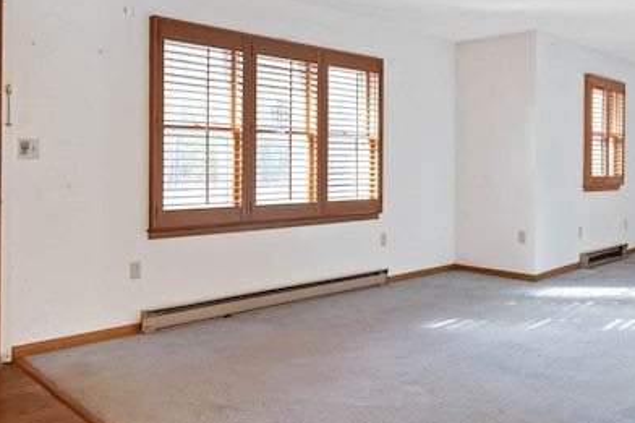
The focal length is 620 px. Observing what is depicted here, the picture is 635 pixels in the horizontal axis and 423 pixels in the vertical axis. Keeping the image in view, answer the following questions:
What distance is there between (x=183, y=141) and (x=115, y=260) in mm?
917

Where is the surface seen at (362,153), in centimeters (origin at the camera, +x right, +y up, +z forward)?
(39, 52, 556)

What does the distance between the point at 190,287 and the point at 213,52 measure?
166cm

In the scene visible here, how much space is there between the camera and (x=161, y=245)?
4.16 meters

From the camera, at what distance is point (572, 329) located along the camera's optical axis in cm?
430

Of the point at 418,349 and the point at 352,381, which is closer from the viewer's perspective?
the point at 352,381

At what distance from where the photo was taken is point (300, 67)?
4.98m

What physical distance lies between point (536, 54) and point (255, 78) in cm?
289

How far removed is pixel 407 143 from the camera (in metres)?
6.03

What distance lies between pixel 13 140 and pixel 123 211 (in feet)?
2.63

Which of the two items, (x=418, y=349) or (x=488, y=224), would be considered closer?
(x=418, y=349)

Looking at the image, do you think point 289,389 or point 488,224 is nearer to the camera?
point 289,389

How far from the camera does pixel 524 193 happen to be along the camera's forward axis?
6101 mm

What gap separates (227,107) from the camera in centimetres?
444

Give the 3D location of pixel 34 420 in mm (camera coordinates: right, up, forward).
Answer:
(-1240, -916, 2683)

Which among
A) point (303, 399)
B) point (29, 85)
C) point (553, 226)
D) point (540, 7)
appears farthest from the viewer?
point (553, 226)

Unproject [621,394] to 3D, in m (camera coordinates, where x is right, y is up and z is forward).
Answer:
(1.46, -0.88, 3.07)

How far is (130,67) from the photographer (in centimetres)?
395

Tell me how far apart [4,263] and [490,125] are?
4.69 m

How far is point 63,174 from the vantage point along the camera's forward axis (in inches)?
144

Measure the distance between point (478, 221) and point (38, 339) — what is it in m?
4.44

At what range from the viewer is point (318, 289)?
17.0 feet

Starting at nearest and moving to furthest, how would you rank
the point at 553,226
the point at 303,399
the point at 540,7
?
1. the point at 303,399
2. the point at 540,7
3. the point at 553,226
